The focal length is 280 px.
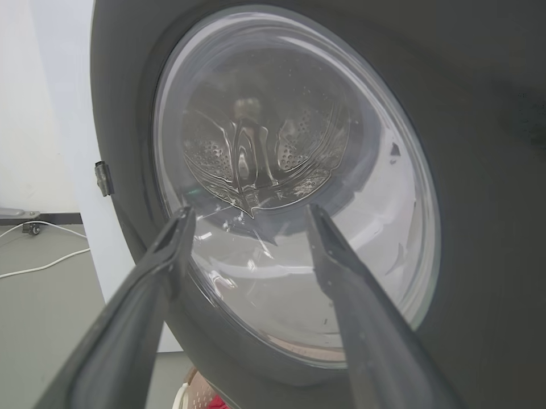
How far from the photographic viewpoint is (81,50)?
0.313 meters

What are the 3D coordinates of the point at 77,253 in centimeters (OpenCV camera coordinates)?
(-68.0, 17.1, 92.2)

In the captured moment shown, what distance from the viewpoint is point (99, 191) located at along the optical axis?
0.399 m

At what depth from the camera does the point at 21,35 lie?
0.740 meters

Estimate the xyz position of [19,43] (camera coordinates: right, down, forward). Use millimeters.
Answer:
(-770, -490, 749)

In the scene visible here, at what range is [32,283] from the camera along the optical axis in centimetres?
79.3

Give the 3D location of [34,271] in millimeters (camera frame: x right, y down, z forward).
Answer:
(-765, 217, 834)

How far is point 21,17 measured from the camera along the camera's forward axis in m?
0.717

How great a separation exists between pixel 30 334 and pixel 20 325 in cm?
5.8

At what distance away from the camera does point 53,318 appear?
69.1cm

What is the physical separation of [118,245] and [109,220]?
52 mm

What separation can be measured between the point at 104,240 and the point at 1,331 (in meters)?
0.523

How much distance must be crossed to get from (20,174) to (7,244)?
26.4cm

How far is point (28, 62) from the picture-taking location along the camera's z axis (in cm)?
77.8

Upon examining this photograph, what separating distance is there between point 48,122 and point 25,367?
2.435ft

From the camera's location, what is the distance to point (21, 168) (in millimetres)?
936

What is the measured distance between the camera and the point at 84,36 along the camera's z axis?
30.5 cm
